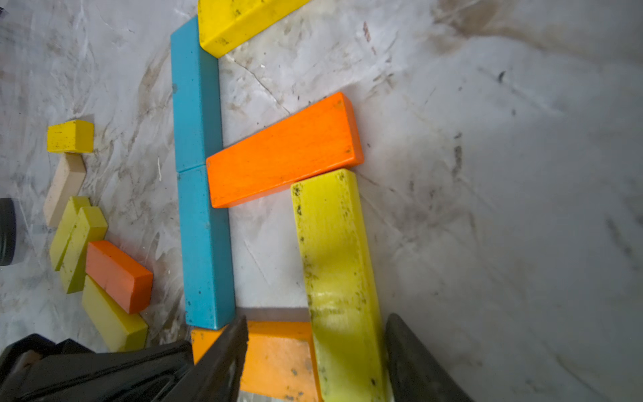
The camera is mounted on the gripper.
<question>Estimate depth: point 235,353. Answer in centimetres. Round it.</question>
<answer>approximately 8 centimetres</answer>
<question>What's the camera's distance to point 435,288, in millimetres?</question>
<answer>approximately 89 millimetres</answer>
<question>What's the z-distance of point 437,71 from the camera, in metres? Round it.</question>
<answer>approximately 0.09 metres</answer>
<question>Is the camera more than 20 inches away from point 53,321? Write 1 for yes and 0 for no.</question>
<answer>0</answer>
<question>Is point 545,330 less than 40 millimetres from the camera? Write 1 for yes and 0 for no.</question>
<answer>0</answer>
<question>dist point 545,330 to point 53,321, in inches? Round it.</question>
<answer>approximately 19 inches</answer>
